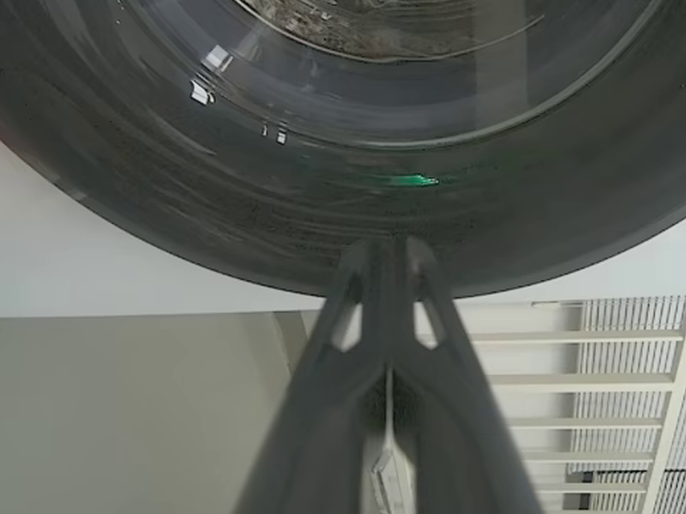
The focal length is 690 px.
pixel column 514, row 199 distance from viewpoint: 41.2 cm
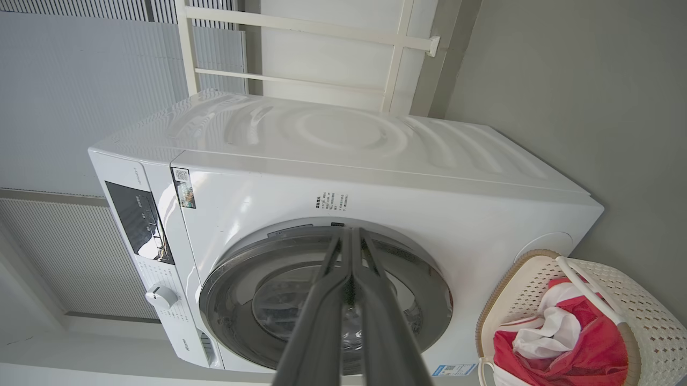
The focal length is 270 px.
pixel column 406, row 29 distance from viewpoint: 104.9 cm
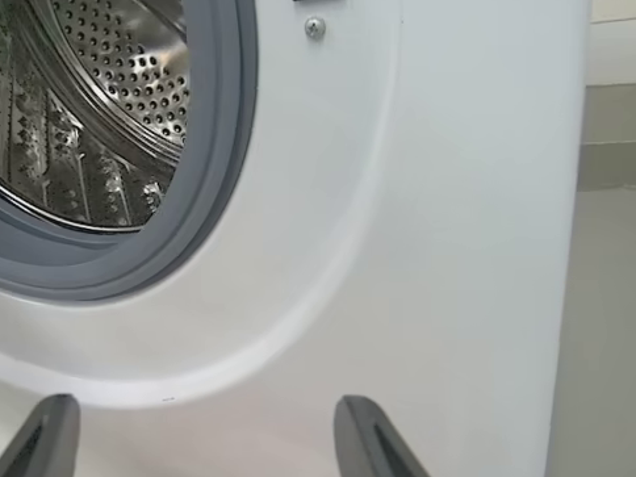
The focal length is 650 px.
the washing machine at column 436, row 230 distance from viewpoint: 30.8 cm
